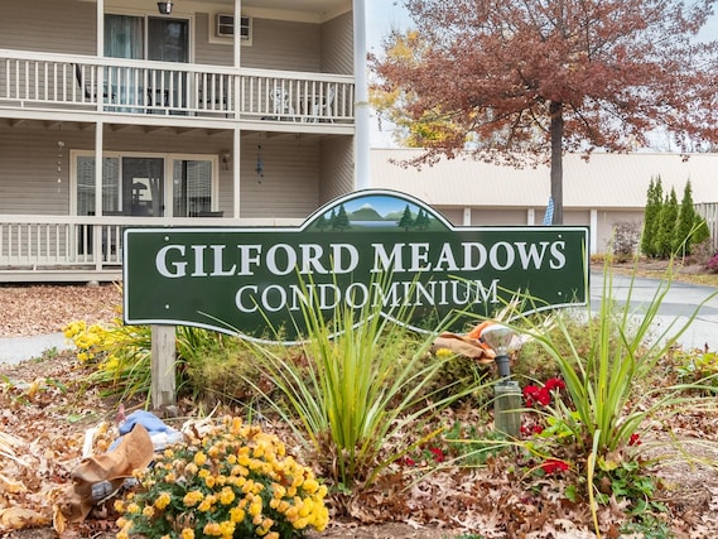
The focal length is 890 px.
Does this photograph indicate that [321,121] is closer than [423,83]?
Yes

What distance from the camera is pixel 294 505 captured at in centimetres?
335

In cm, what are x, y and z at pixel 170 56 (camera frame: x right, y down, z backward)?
(-401, -456, -1918)

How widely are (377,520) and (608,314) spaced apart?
1362 millimetres

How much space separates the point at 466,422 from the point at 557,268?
6.30 feet

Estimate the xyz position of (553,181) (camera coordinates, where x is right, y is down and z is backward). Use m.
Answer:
(5.81, -2.64, -26.67)

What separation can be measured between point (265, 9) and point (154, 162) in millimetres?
4078

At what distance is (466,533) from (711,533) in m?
1.11

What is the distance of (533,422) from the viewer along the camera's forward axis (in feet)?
17.5

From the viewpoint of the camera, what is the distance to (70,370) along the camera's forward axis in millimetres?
7273

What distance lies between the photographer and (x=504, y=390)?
15.5 feet

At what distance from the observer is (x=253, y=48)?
19.5 meters

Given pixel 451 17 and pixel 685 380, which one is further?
pixel 451 17

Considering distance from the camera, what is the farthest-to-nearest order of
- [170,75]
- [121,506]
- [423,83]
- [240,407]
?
[423,83] > [170,75] > [240,407] > [121,506]

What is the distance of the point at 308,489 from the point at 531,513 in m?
1.12

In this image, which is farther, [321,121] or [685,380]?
[321,121]

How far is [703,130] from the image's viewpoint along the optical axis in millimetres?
26432

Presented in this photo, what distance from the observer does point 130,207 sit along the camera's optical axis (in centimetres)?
1914

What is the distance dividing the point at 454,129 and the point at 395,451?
29.7m

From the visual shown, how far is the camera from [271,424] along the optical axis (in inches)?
207

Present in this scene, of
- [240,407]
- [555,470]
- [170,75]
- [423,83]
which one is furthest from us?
[423,83]

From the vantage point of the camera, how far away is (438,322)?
6464 millimetres

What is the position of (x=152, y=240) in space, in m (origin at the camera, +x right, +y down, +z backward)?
(-1.33, -0.19, -5.77)
